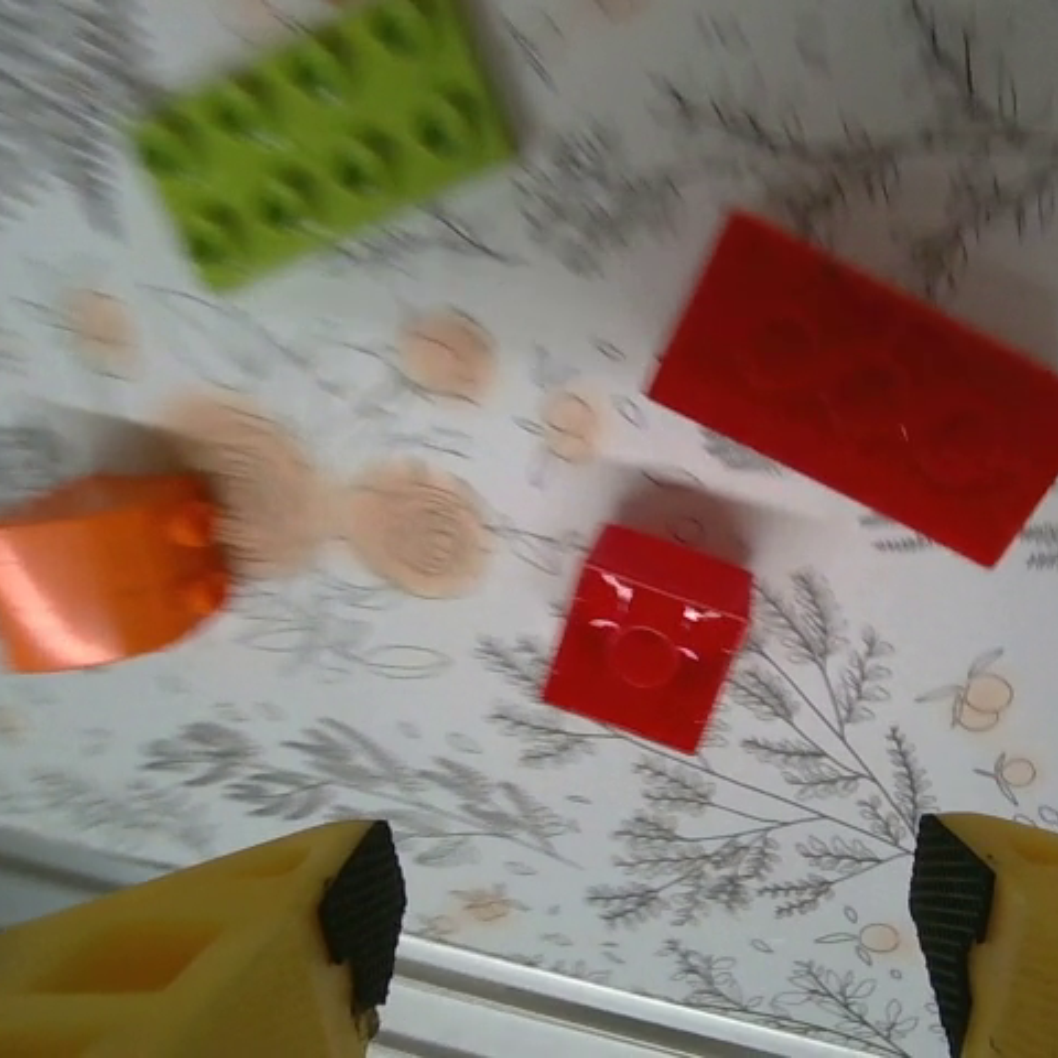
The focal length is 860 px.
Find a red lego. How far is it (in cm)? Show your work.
Pixel: (801, 358)
Edges: (690, 301), (1053, 483)
Apparent size = √((1053 - 690)² + (483 - 301)²) = 406 px
Actual size ≈ 6.3 cm
Distance from the camera = focal length · actual size / apparent size = 860 · 6.3 / 406 = 13.3 cm
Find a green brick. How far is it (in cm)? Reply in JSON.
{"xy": [369, 115], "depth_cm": 14.0}
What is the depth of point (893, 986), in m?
0.204
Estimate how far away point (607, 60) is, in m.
0.141
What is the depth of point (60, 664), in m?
0.167
